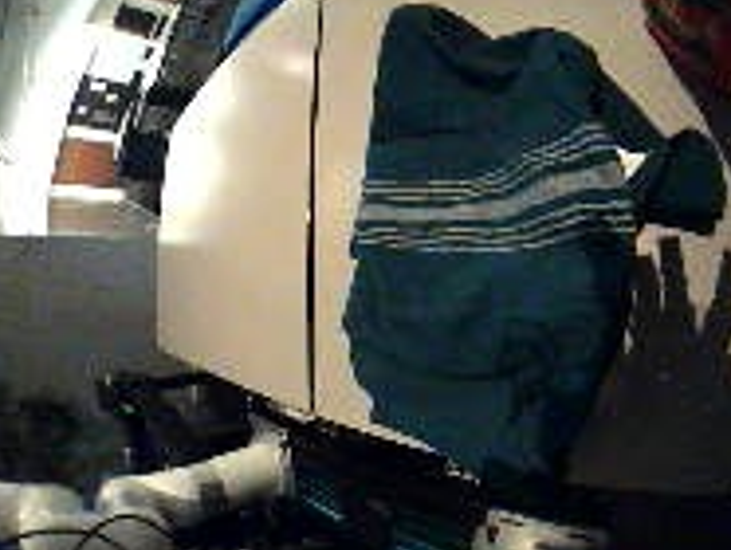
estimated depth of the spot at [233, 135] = 0.575 metres
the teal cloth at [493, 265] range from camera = 0.205 metres
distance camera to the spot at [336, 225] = 0.357 metres
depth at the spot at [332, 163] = 0.371 metres
